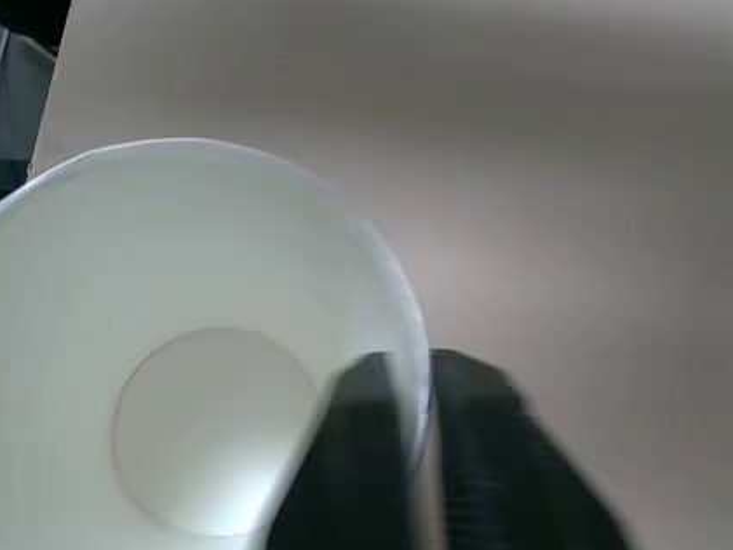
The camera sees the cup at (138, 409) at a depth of fifteen centimetres.
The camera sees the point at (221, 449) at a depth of sixteen centimetres.
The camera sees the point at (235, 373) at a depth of sixteen centimetres.
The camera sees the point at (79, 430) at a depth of thirteen centimetres.
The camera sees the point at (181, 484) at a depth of fifteen centimetres.
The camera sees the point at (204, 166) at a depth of ten centimetres.
